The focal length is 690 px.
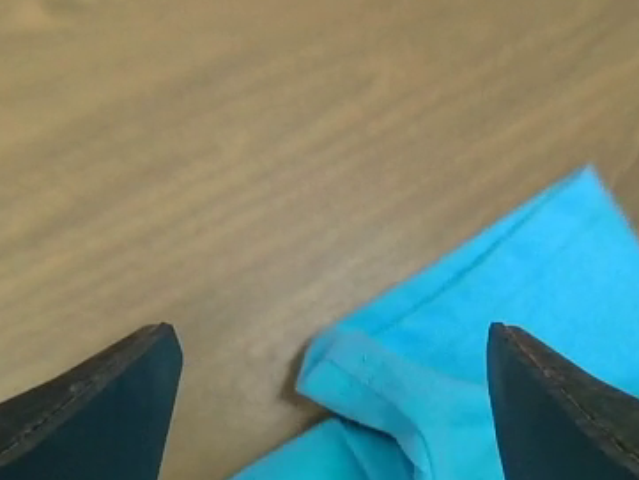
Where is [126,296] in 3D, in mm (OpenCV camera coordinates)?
(-66, 20, 241)

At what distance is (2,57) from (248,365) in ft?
0.462

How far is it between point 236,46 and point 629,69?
178 millimetres

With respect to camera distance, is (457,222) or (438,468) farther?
(457,222)

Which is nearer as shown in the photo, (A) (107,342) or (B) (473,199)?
(A) (107,342)

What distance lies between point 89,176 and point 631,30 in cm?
24.9

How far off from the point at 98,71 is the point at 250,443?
145 mm

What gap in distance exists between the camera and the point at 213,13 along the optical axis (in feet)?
0.906

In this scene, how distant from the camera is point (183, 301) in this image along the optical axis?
0.804ft

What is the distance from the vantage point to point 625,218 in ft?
0.954

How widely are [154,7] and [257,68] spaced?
4.5 centimetres

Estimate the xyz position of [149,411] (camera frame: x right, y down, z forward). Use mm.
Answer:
(-32, 33, 133)

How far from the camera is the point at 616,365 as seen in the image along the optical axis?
0.271 m

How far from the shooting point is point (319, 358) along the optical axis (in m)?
0.241

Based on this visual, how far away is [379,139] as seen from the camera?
10.89 inches

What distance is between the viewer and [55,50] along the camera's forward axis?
259 mm

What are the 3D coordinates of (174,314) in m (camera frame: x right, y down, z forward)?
(-0.050, 0.026, 0.243)

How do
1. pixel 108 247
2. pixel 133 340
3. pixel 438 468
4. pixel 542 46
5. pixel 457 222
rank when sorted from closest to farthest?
pixel 133 340
pixel 438 468
pixel 108 247
pixel 457 222
pixel 542 46

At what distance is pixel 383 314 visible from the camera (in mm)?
257

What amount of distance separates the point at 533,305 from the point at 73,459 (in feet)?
0.689

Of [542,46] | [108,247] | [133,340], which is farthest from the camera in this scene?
[542,46]

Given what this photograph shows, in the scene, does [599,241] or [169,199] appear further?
[599,241]

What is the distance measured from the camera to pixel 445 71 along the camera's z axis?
291 millimetres
